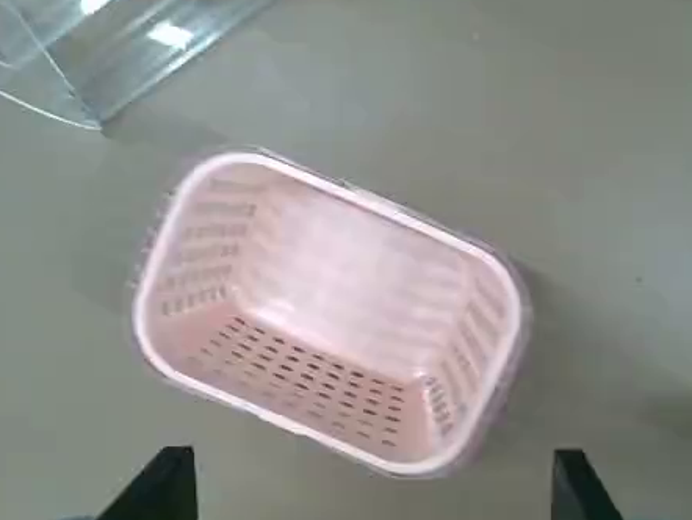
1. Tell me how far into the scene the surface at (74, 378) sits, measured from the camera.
About 0.698 m.
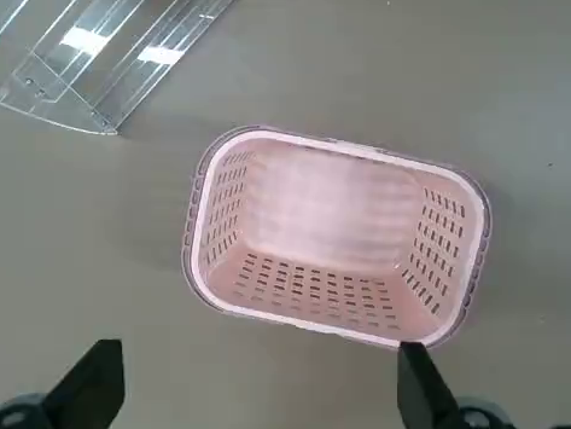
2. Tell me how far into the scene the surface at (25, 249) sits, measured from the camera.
About 0.678 m.
